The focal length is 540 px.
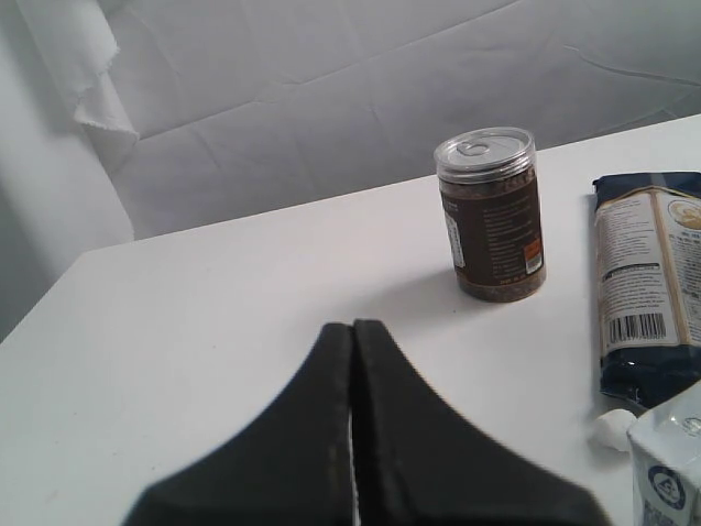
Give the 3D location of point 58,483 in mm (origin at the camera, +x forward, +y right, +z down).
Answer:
(385, -202, 152)

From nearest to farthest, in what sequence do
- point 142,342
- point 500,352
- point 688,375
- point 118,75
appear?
1. point 688,375
2. point 500,352
3. point 142,342
4. point 118,75

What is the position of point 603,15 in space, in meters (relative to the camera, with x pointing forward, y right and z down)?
(0.756, 0.356, -0.348)

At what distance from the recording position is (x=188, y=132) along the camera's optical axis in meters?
0.818

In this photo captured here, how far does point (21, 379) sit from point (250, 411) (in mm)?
251

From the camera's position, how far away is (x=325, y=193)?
34.66 inches

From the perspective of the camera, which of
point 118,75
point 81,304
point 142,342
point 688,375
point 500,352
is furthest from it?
point 118,75

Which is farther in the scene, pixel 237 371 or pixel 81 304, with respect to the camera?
pixel 81 304

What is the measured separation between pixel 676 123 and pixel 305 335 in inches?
18.36

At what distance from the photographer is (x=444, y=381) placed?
37.2 centimetres

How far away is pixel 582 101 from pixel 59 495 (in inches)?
31.93

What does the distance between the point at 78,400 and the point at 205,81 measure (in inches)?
19.32

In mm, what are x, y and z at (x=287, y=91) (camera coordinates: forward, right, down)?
(786, -92, -252)

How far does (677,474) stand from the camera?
0.598 ft

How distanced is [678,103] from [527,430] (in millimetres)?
719

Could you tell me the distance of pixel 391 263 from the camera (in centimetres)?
50.9

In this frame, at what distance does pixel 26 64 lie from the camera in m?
0.707

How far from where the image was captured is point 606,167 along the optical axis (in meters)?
0.552

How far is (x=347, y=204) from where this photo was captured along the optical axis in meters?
0.640

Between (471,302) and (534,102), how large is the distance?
50.4cm

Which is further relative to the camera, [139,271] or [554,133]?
[554,133]

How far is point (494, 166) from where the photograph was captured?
0.359 meters

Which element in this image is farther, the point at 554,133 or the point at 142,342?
the point at 554,133
